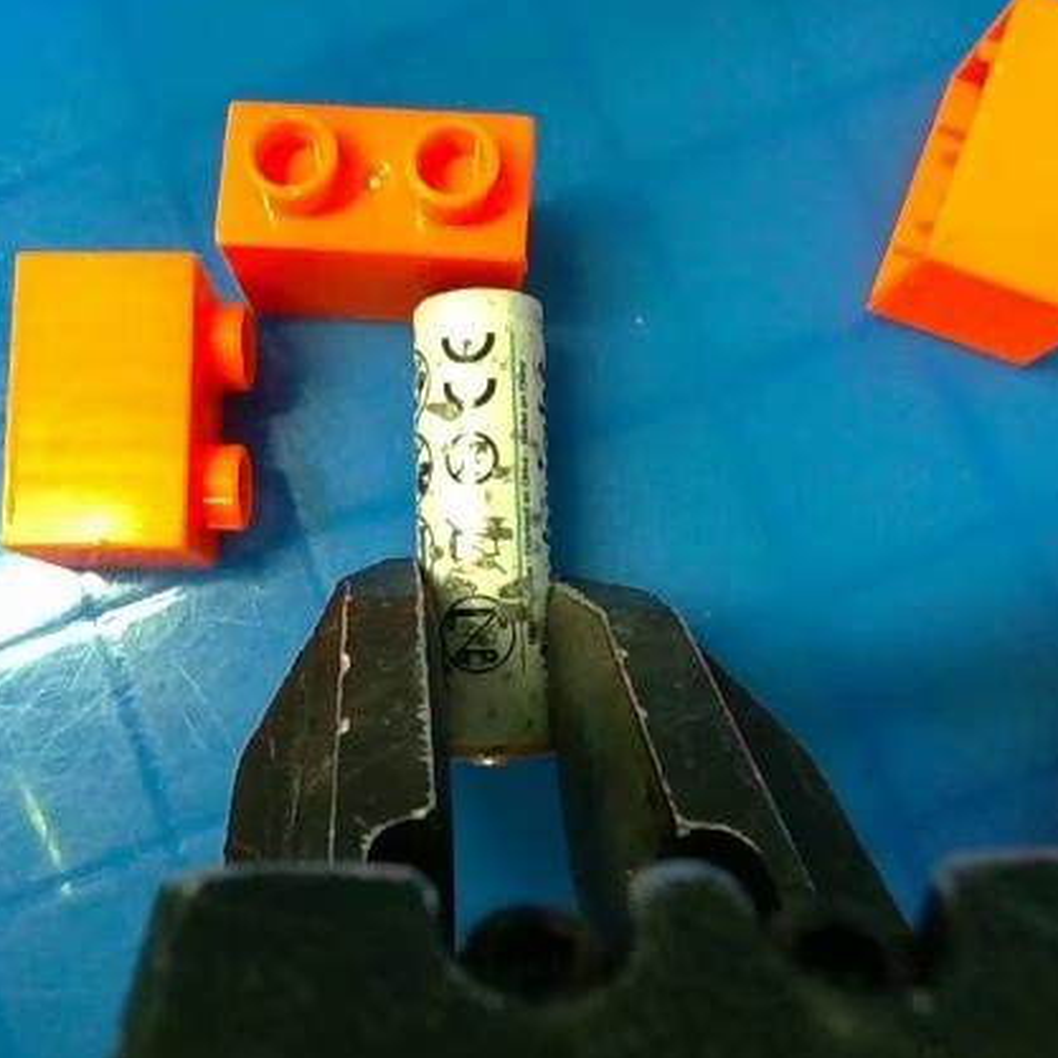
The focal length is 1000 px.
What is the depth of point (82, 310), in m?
0.098
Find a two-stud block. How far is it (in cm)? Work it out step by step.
Location: (374, 206)
Edge pixels: (216, 205), (528, 221)
Size in the image = sqrt((528 - 216)^2 + (221 - 205)^2) = 312 px
Real size: about 3.0 cm
Distance = focal length * real size / size in the image = 1000 * 3.0 / 312 = 9.6 cm
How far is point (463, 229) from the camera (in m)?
0.096
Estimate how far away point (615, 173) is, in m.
0.116
